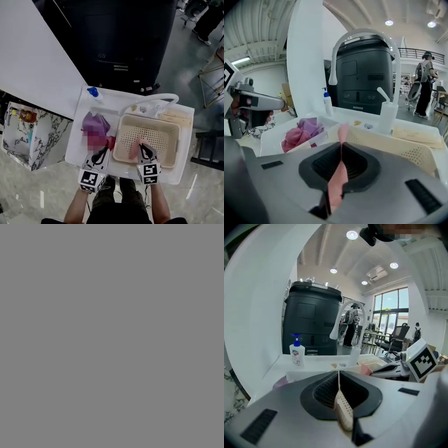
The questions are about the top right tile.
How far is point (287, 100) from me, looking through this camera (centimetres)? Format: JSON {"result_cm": 120.8}
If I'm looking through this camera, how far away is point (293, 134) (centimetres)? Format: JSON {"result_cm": 21.9}
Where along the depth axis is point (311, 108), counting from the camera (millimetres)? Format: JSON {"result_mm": 466}
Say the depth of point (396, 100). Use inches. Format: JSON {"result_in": 5.9}
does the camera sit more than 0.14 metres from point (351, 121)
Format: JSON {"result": true}
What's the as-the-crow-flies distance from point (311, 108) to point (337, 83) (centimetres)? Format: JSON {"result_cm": 37.0}
